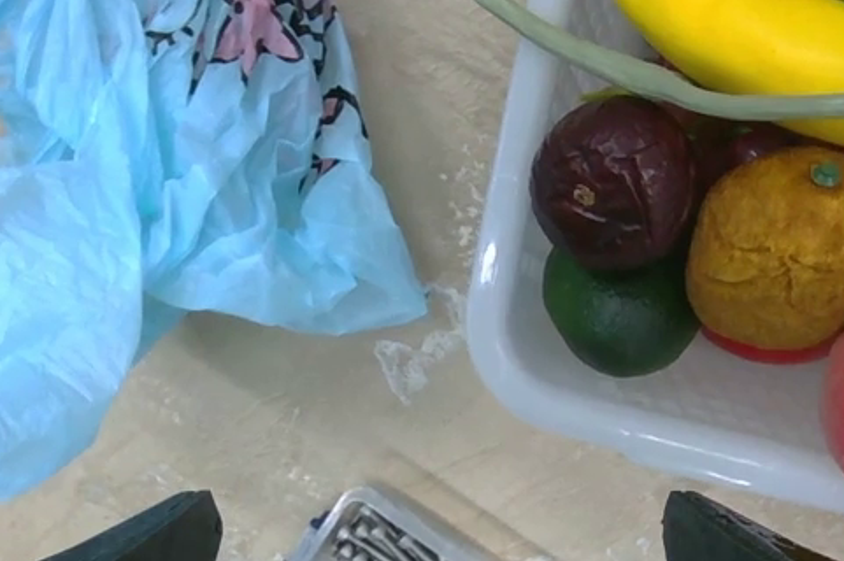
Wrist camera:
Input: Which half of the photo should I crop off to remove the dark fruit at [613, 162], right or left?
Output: right
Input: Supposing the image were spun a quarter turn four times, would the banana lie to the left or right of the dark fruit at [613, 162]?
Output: right
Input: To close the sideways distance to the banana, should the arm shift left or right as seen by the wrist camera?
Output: right
